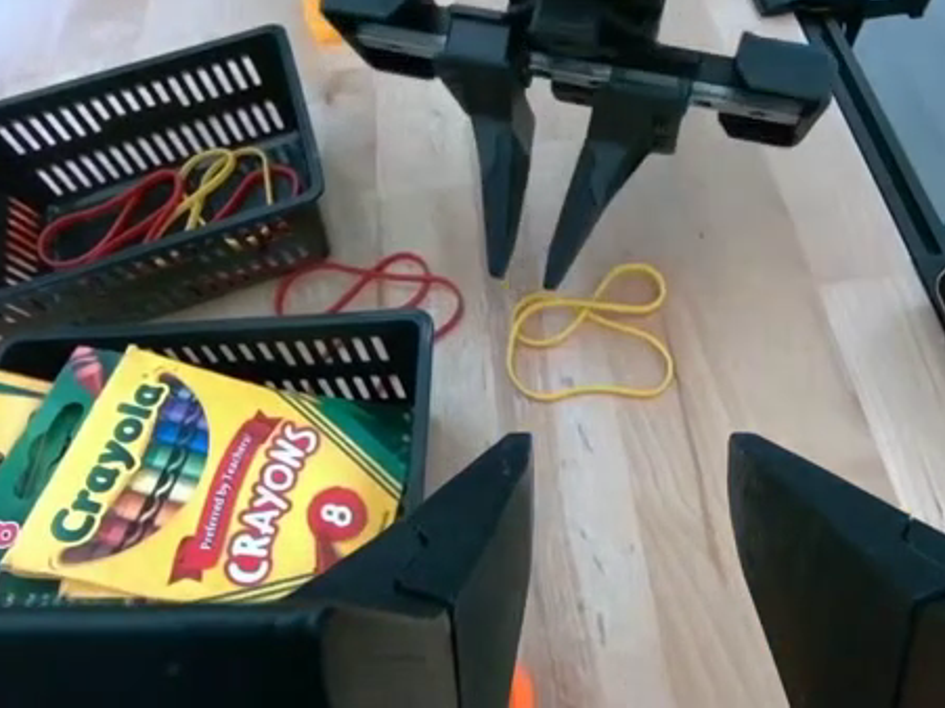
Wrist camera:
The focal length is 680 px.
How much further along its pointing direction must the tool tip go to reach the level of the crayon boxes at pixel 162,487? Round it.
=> roughly 7 centimeters
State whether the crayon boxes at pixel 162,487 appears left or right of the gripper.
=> left
